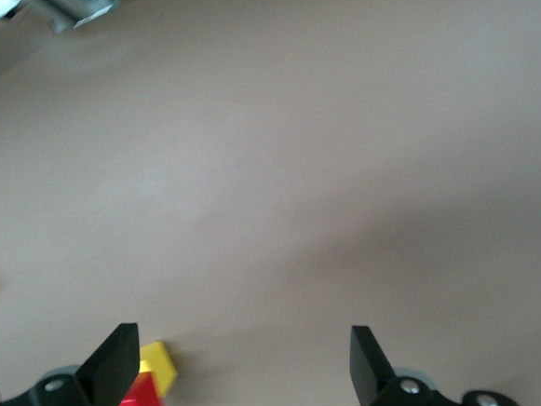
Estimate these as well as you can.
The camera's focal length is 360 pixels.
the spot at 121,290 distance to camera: 439 mm
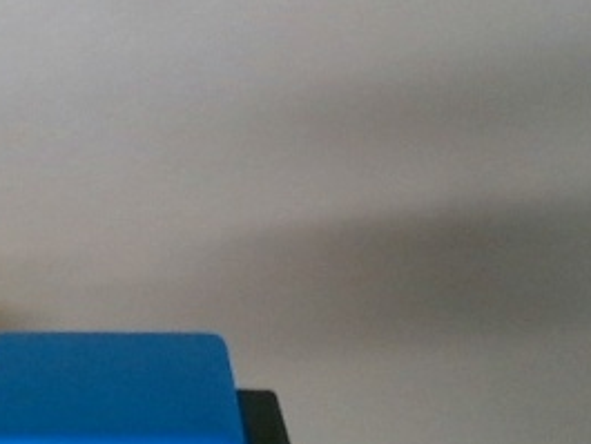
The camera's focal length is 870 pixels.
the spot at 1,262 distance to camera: 375 mm
